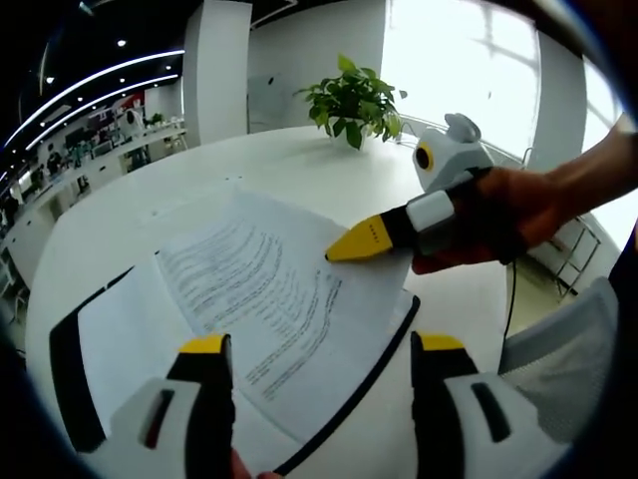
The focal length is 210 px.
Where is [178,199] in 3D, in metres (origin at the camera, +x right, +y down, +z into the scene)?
(-0.317, -0.091, 0.384)

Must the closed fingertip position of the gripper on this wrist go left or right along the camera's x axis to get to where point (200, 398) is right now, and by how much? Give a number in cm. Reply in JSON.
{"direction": "left", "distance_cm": 4.4}

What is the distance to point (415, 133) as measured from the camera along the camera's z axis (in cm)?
186.5

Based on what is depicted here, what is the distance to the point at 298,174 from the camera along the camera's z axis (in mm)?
505

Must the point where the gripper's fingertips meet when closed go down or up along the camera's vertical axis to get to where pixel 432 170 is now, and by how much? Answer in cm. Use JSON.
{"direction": "up", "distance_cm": 12.4}

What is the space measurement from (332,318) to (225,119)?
2.93m

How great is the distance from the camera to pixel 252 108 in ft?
9.45

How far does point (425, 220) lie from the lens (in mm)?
124

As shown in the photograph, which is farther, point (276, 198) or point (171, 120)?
point (171, 120)

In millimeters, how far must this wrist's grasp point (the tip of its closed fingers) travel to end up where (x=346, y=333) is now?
69

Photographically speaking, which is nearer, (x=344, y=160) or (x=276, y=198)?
(x=276, y=198)

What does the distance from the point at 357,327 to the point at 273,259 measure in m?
0.13

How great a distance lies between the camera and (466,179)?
0.423 feet

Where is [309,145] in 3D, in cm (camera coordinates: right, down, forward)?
(-4.7, -37.7, 78.0)

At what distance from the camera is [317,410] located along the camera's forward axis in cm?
12.1

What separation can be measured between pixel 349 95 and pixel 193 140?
2.52 meters

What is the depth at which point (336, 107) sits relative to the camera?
63.2 centimetres

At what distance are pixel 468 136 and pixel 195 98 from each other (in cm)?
283.5

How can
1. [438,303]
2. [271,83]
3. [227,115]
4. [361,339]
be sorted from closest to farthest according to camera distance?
[361,339] → [438,303] → [227,115] → [271,83]

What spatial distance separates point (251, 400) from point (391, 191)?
0.47m

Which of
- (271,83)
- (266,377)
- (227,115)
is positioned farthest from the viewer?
(271,83)

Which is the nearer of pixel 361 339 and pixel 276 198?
pixel 361 339

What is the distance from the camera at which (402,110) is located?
185.5cm

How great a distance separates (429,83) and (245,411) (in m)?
2.53

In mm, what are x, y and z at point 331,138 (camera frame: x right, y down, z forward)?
(38, -381, 725)

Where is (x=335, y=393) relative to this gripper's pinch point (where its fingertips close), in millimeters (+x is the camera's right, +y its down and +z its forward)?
(8, 62, 17)

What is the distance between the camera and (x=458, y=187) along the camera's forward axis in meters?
0.13
